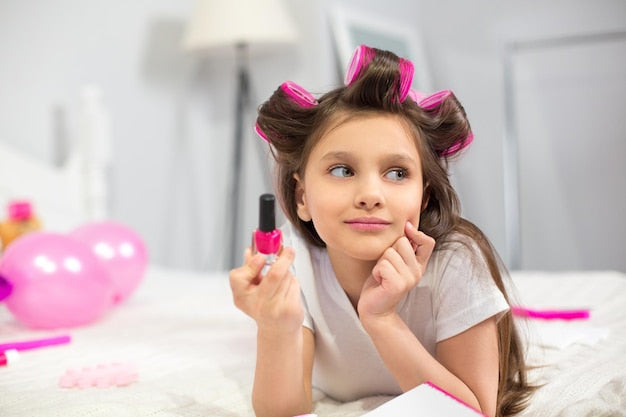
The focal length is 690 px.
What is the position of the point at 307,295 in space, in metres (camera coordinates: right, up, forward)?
(-0.01, -0.12, 0.95)

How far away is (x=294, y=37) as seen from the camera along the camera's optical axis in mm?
2471

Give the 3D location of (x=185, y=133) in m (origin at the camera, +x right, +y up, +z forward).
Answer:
(-0.51, 0.30, 2.74)

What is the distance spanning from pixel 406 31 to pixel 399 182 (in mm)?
2180

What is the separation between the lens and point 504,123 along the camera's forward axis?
2.66 meters

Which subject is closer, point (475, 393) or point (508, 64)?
point (475, 393)

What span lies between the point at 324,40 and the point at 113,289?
1.46 meters

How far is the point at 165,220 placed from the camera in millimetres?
2691

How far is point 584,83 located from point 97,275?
1914 mm

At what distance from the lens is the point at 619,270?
2480 mm

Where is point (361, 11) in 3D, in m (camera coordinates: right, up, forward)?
(0.19, 0.79, 2.77)

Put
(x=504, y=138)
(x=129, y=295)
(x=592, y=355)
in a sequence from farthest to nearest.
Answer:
(x=504, y=138) > (x=129, y=295) > (x=592, y=355)

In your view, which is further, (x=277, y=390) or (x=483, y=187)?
(x=483, y=187)

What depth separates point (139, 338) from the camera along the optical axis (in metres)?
1.32

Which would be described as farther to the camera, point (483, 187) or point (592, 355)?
point (483, 187)

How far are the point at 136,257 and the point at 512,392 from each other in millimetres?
986

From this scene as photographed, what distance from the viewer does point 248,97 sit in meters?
2.65

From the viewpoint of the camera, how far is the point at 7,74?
2131 millimetres

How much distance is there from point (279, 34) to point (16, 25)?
0.85 metres

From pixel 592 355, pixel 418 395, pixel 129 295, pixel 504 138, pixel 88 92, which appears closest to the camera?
pixel 418 395

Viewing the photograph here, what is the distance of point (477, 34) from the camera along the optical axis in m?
2.80

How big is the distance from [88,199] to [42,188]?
6.1 inches

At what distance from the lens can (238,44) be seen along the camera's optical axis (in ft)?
8.30
